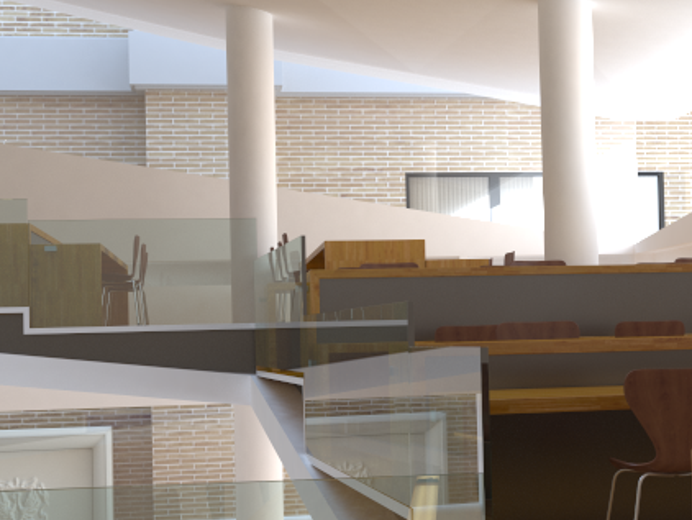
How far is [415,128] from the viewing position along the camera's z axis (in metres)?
15.7

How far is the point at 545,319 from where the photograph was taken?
833cm

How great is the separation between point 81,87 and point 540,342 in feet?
35.2

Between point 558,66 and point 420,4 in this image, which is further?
point 420,4

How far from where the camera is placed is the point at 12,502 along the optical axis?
4.29m

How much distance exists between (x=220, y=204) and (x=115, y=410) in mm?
2383

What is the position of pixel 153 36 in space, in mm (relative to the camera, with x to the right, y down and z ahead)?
(-1983, -2317, 15500)

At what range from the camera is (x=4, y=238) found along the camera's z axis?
1061 centimetres

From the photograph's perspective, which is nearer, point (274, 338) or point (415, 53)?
point (274, 338)

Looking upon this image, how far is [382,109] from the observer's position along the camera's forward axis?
1566cm

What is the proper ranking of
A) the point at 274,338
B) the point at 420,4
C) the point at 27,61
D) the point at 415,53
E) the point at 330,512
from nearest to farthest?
the point at 330,512 < the point at 274,338 < the point at 420,4 < the point at 415,53 < the point at 27,61

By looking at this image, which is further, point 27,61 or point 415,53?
point 27,61

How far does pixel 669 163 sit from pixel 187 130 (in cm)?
502

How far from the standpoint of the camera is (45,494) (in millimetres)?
4296

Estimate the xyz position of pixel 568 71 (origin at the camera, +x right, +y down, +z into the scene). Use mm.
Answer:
(1733, -1473, 11273)

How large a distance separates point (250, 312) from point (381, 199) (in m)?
5.10

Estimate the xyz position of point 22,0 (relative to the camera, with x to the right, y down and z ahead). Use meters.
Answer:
(-3.29, -2.65, 15.41)

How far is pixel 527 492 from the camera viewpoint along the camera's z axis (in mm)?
5366

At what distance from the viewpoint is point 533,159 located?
51.8 ft

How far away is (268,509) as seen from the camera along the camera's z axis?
4.30 metres

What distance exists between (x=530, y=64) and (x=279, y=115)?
114 inches

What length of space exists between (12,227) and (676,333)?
511cm

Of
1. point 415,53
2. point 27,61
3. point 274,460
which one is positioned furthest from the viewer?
point 27,61
